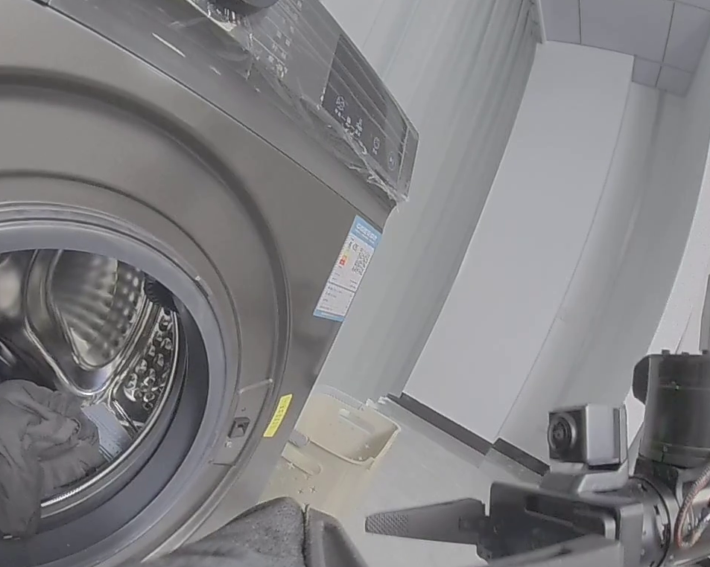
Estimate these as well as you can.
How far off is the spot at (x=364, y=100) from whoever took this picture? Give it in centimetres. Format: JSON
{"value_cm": 33.9}
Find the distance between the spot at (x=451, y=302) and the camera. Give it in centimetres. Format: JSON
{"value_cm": 253.5}
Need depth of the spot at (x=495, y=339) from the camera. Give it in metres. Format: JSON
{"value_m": 2.405}
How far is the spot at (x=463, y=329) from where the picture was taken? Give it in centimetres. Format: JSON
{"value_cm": 248.2}
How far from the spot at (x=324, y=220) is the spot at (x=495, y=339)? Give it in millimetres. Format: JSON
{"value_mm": 2283}
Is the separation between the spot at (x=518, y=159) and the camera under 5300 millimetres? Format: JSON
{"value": true}
